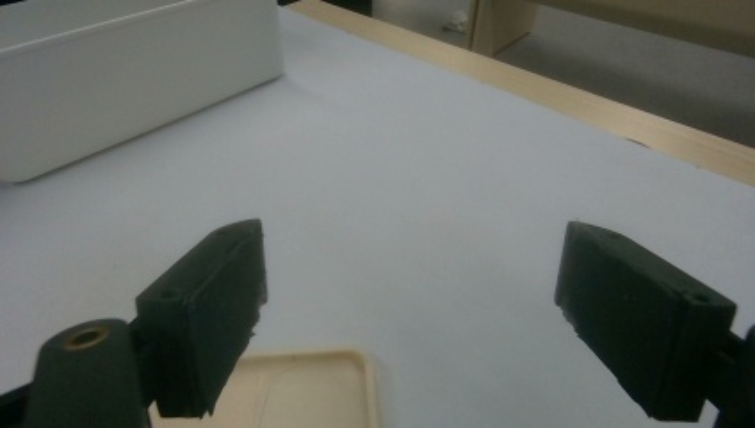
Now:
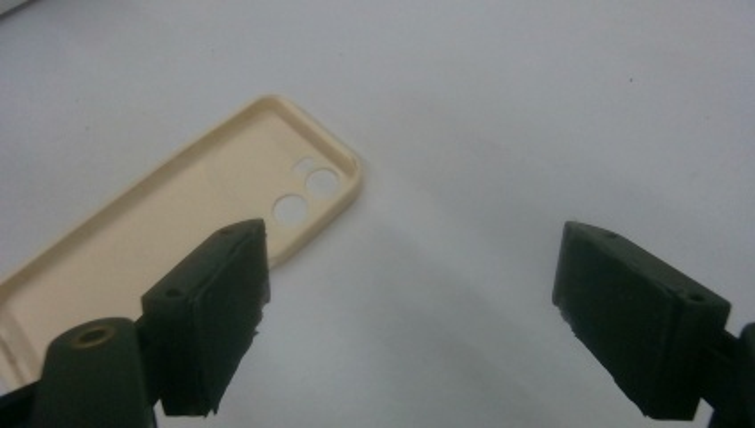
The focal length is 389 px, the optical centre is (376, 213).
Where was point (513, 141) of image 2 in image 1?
[493, 300]
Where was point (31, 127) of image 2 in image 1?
[66, 263]
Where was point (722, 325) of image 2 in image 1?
on the gripper
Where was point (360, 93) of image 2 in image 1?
[360, 249]
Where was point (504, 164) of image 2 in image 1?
[486, 322]
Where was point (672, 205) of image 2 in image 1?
hidden
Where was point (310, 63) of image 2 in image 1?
[318, 219]
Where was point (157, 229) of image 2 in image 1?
hidden
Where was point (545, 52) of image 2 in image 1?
[519, 220]
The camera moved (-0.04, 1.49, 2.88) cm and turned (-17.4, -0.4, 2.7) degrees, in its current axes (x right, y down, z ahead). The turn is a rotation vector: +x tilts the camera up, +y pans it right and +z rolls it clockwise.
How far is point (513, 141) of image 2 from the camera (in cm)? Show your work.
Same point in image 1: (493, 300)
Lens distortion: small
Without the rotation = (493, 300) rotated by (17.4, 0.4, -2.7) degrees = (495, 175)
Disparity in y = 175 - 141 = 34 px
Pixels from centre = 175 - 213 = -38 px
Depth = (focal length × move down - pixels from centre × move ahead) / disparity = (389 × 1.49 - (-38) × 2.88) / 34 = (579.61 - (-109.44)) / 34 = 689.05 / 34 = 20.3 cm
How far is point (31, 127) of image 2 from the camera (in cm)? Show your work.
Same point in image 1: (66, 263)
Lens distortion: small
Without the rotation = (66, 263) rotated by (17.4, 0.4, -2.7) degrees = (70, 159)
Disparity in x = 70 - 31 = 39 px
Pixels from centre = 70 - 376 = -306 px
Depth = (focal length × move right - pixels from centre × move ahead) / disparity = (389 × (-0.04) - (-306) × 2.88) / 39 = (-15.56 - (-881.28)) / 39 = 865.72 / 39 = 22.2 cm
